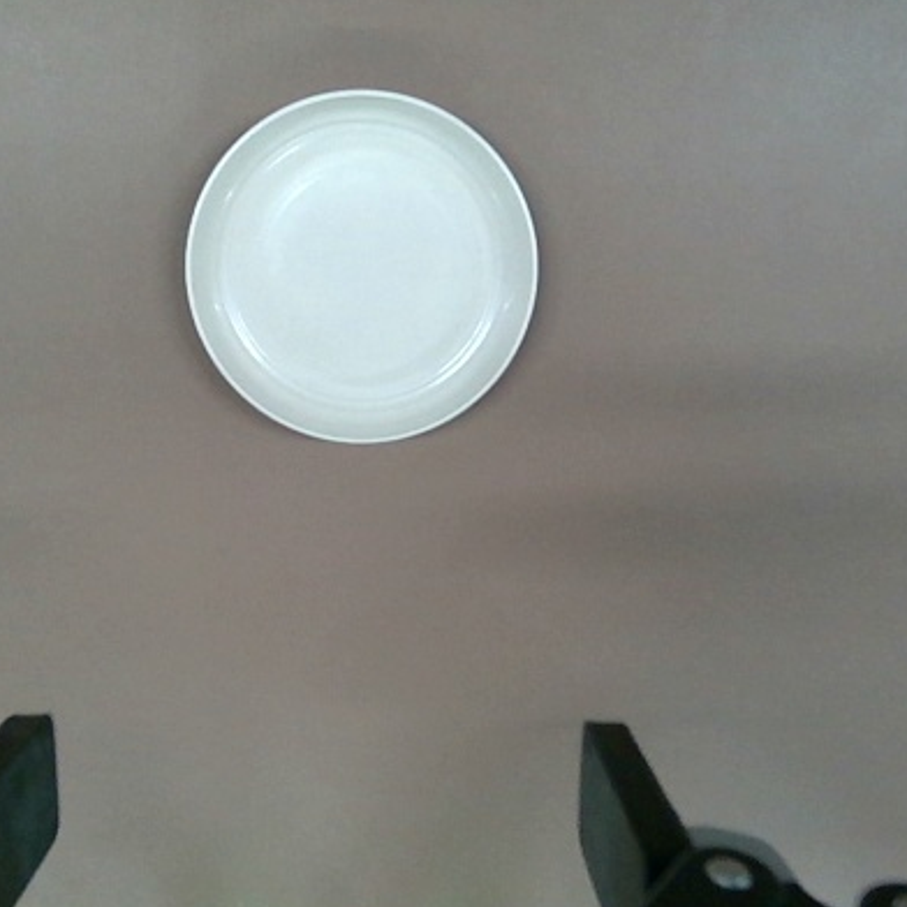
Q1. Estimate how far from the lens the empty beige plate at pixel [364, 262] is. Give it in centimetres. Leave out the unit.
A1. 52.3

Q2. In this wrist-cam shot, should you move up or down to point straight at the empty beige plate at pixel [364, 262]?
A2. up

